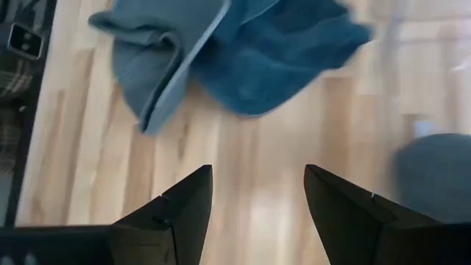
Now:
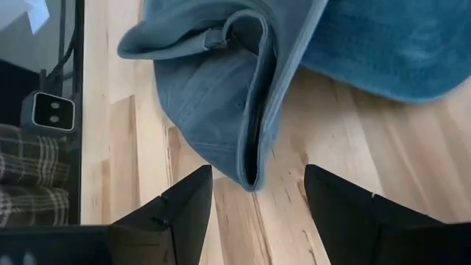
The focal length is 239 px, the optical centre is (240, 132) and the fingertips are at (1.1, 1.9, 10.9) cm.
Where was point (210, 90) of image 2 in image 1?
[145, 70]
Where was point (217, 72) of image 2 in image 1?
[151, 60]
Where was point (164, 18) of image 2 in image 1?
[124, 15]
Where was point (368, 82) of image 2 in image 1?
[221, 98]
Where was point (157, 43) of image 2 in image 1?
[117, 27]
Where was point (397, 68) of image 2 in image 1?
[236, 95]
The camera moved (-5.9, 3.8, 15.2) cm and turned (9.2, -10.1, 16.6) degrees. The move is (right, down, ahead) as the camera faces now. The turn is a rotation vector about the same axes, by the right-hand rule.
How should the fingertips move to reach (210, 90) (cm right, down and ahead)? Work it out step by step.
Same point in image 1: (145, 70)
Lens distortion: small
Corrected for the turn = (145, 70) rotated by (-9.2, 10.1, -16.6) degrees = (185, 133)
Shift in y = 133 - 90 = 43 px
Pixels from centre = 133 - 132 = 1 px
Depth = (focal length * move down - pixels from centre * move ahead) / shift = (239 * 3.8 - 1 * 15.2) / 43 = (908.2 - 15.2) / 43 = 893 / 43 = 20.8 cm
Right of the camera = (x - centre x) * depth / focal length = (210 - 240) * 20.8 / 239 = -2.6 cm
Down from the camera = (y - centre y) * depth / focal length = (90 - 132) * 20.8 / 239 = -3.7 cm
Offset = (right, down, depth) - fingertips = (-2.6, -3.7, 20.8) - (1.1, 1.9, 10.9) = (-3.7, -5.6, 9.9) cm
If I closed now, would that point be between the fingertips? no
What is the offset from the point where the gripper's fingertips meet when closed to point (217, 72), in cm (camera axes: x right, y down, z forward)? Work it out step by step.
Same point in image 1: (151, 60)
Lens distortion: small
Corrected for the turn = (151, 60) rotated by (-9.2, 10.1, -16.6) degrees = (188, 123)
Shift in y = 123 - 72 = 51 px
Pixels from centre = 123 - 132 = -9 px
Depth = (focal length * move down - pixels from centre * move ahead) / shift = (239 * 3.8 - (-9) * 15.2) / 51 = (908.2 - (-136.8)) / 51 = 1045 / 51 = 20.5 cm
Right of the camera = (x - centre x) * depth / focal length = (217 - 240) * 20.5 / 239 = -2.0 cm
Down from the camera = (y - centre y) * depth / focal length = (72 - 132) * 20.5 / 239 = -5.1 cm
Offset = (right, down, depth) - fingertips = (-2.0, -5.1, 20.5) - (1.1, 1.9, 10.9) = (-3.1, -7.0, 9.6) cm
If I closed now, would that point be between the fingertips? no
